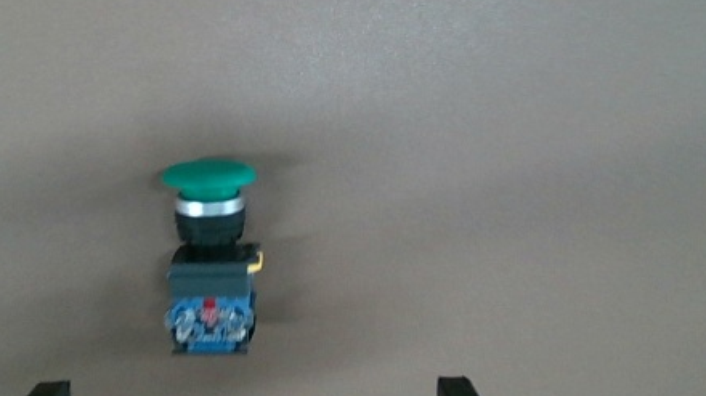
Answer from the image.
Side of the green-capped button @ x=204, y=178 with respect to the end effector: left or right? Left.
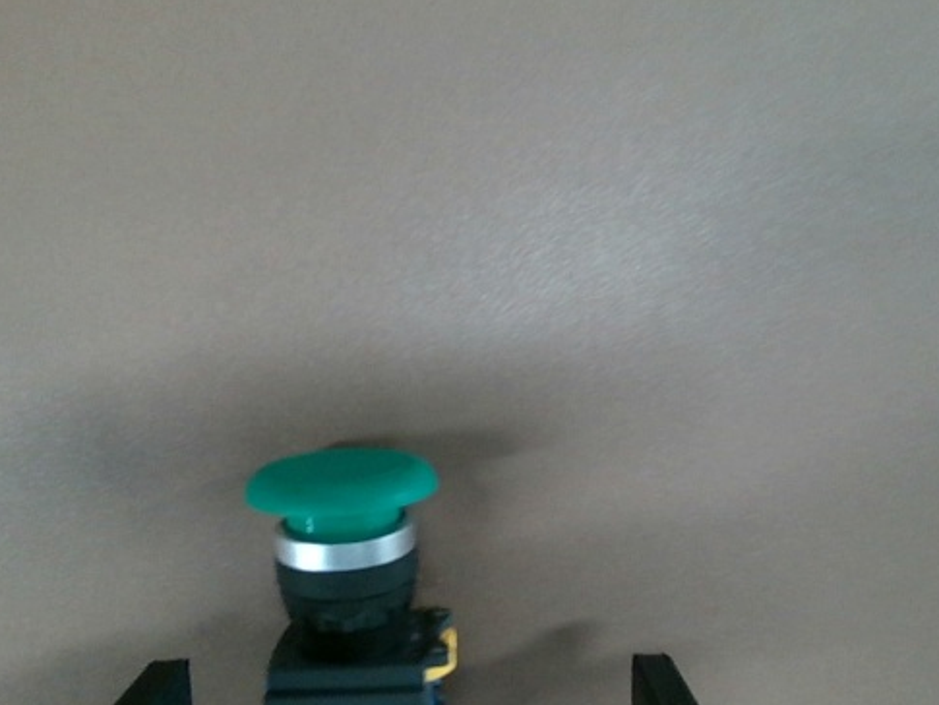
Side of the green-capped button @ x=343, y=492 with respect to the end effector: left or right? Left.
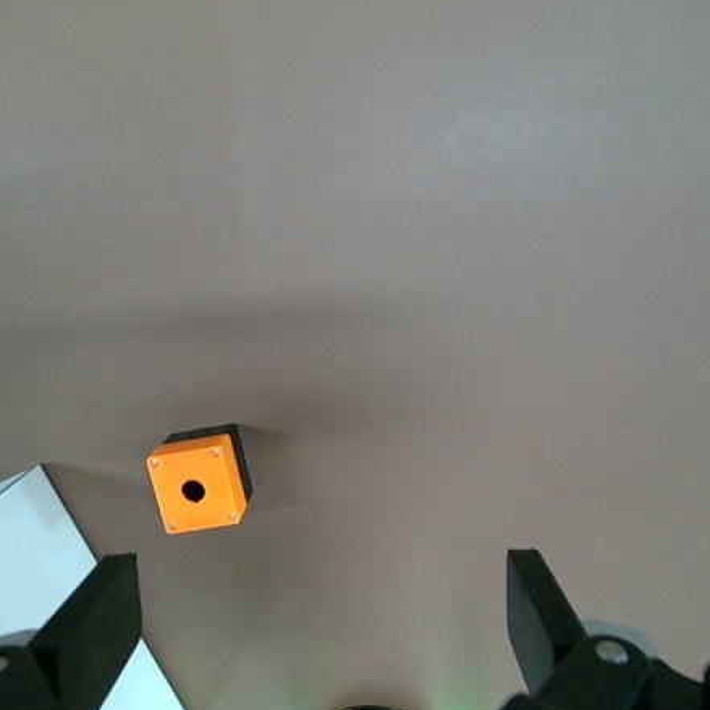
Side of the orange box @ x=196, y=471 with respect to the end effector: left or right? Left.
